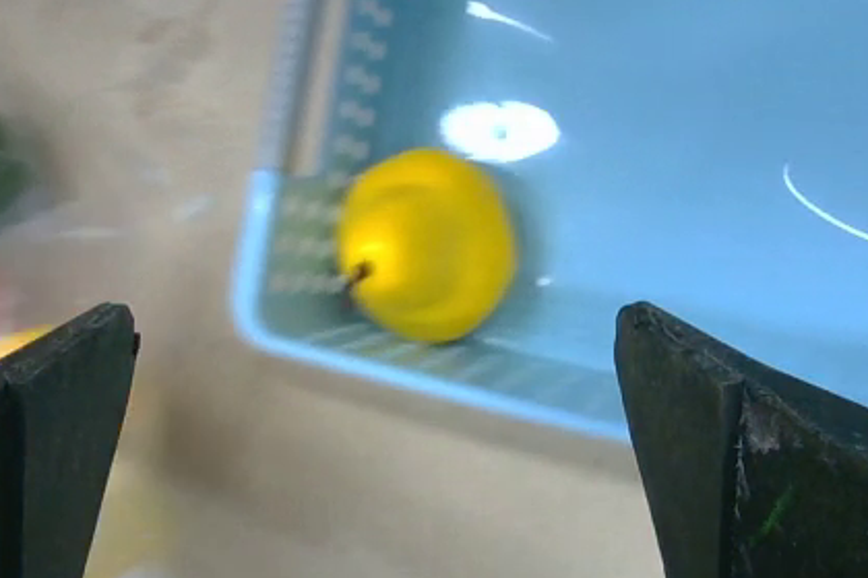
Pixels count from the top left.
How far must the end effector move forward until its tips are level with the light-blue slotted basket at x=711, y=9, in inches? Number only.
7.5
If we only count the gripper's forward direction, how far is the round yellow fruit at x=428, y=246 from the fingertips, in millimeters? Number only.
95
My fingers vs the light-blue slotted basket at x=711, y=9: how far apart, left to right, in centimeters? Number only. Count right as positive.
+13.4
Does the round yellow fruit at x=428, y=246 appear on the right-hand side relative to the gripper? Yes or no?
Yes.
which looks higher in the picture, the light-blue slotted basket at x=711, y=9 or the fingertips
The light-blue slotted basket at x=711, y=9.
